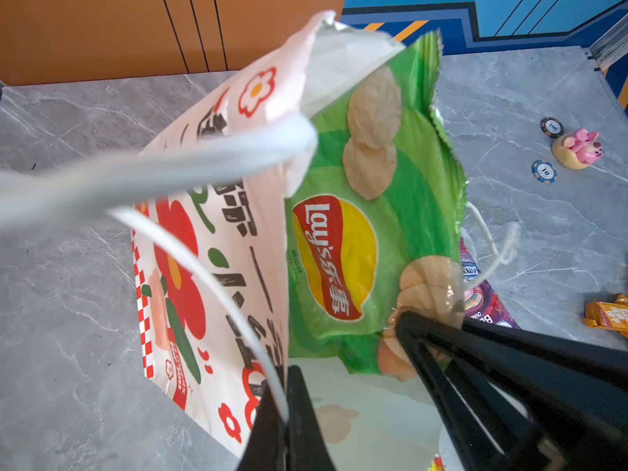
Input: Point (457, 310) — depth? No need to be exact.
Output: 13 cm
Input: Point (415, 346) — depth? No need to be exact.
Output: 14 cm
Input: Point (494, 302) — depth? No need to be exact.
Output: 38 cm
